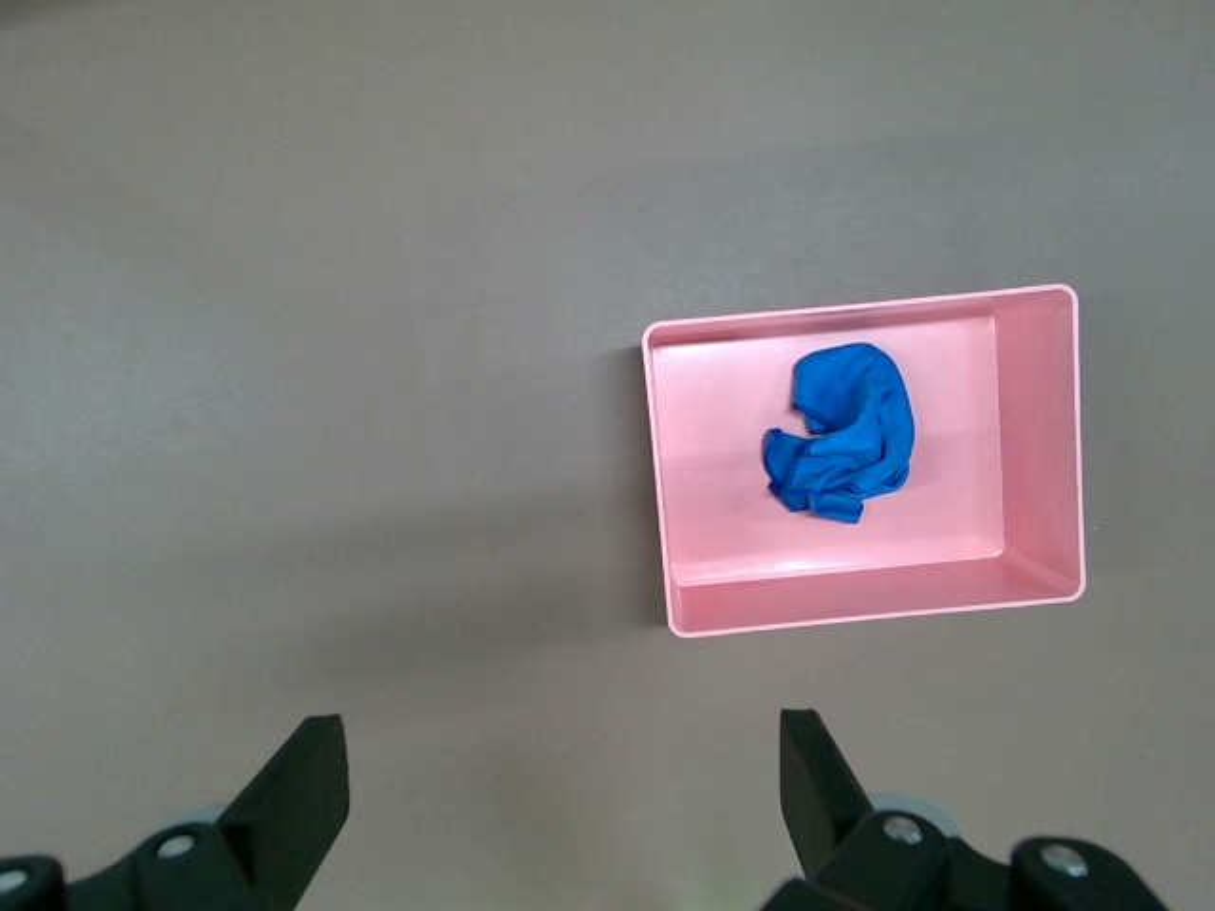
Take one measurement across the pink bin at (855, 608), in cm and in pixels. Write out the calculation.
Actual size ≈ 33.2 cm
Opposite edges: (656, 481), (1081, 441)
Size in pixels = sqrt((1081 - 656)^2 + (481 - 441)^2) = 427 px
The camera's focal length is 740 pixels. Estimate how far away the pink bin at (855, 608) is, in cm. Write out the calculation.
Depth = focal length * actual size / size in pixels = 740 * 33.2 / 427 = 57.5 cm
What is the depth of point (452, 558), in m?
0.660
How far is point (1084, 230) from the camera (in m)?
0.618
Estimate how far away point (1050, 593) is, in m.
0.573
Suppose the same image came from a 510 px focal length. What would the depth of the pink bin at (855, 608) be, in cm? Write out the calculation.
Depth = focal length * actual size / size in pixels = 510 * 33.2 / 427 = 39.7 cm
